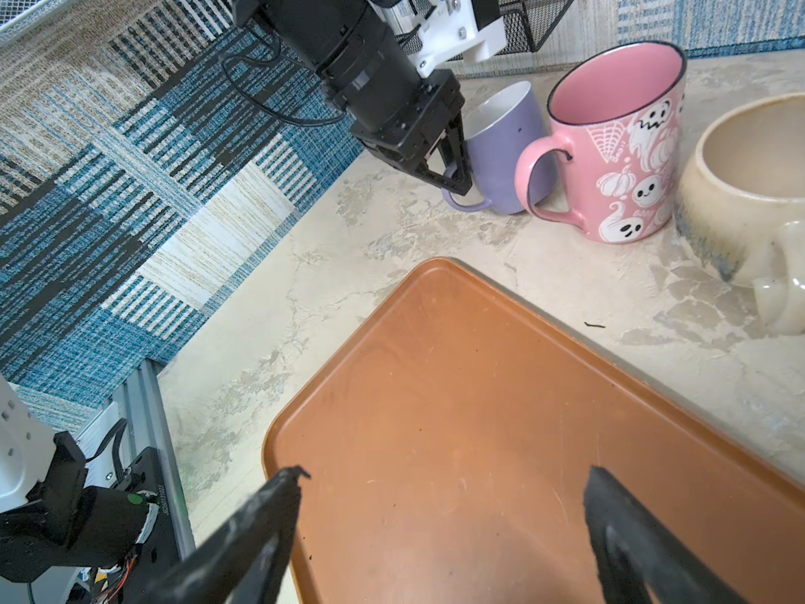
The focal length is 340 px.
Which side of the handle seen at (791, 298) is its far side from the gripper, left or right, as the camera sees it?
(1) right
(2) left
1
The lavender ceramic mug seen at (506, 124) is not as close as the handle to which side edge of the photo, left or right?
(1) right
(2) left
1
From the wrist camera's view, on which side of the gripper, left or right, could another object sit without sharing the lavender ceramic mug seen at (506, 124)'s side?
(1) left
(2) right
1
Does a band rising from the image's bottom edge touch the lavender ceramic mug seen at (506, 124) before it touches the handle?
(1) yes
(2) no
2
